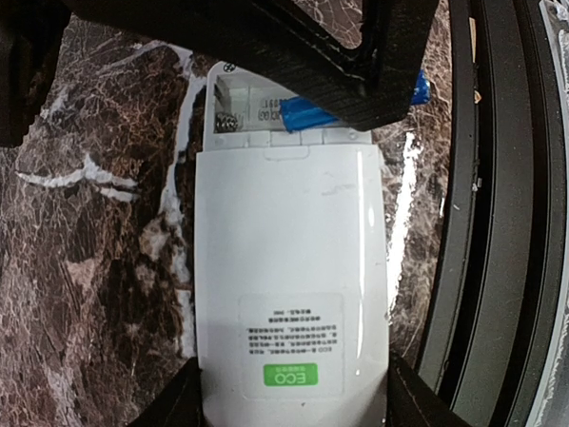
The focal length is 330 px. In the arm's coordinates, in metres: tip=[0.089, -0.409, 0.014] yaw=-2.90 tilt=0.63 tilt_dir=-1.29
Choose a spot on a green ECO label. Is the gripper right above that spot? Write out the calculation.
Green ECO label: at (287, 374)
Going straight down, the gripper lands at: (294, 372)
Offset right in the picture: about -0.001 m
Offset up in the picture: about 0.003 m
Picture right, in the arm's axes = (cos(yaw), sin(yaw)) = (cos(-2.90), sin(-2.90)) = (-0.971, -0.239)
Picture up, in the arm's axes = (-sin(yaw), cos(yaw)) = (0.239, -0.971)
Move = offset right * picture right + offset up * picture up = -0.001 * (-0.971, -0.239) + 0.003 * (0.239, -0.971) = (0.002, -0.003) m
Target = tip + move = (0.089, -0.409) + (0.002, -0.003) = (0.091, -0.412) m
Distance to move = sqrt(0.002^2 + (-0.003)^2) = 0.004 m
Lined up (within 0.02 m)? 0.004 < 0.02, so yes
